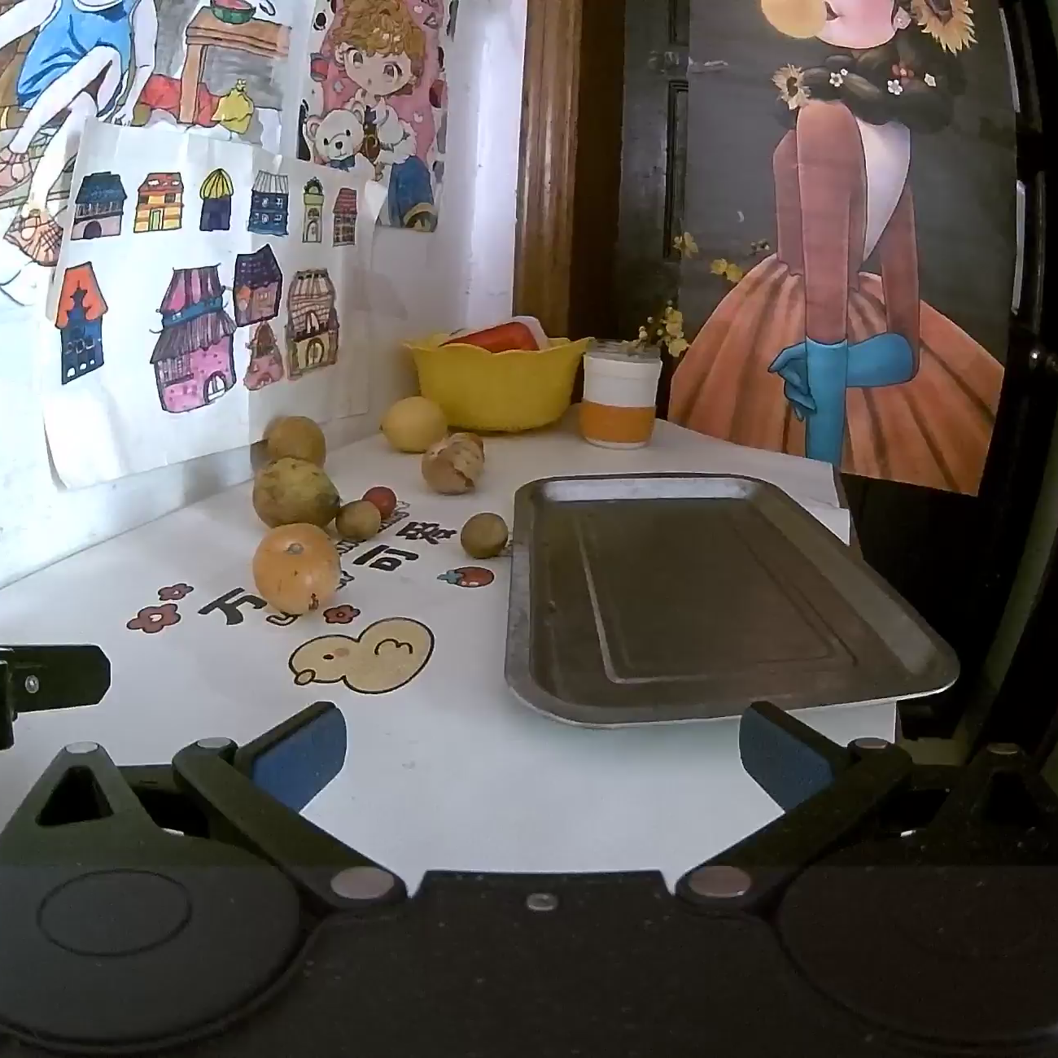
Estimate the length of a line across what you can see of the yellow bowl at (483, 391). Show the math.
Real span ≈ 16.7 cm
Opposite edges: (419, 384), (573, 386)
Span in the image = √((573 - 419)² + (386 - 384)²) = 154 px
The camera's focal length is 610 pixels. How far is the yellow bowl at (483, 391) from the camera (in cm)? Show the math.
Depth = focal length × real span / span in the image = 610 × 16.7 / 154 = 66.1 cm
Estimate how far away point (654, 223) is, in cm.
84.6
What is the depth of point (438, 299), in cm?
71.2
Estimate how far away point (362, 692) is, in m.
0.243
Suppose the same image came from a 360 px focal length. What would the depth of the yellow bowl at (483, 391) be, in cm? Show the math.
Depth = focal length × real span / span in the image = 360 × 16.7 / 154 = 39.0 cm
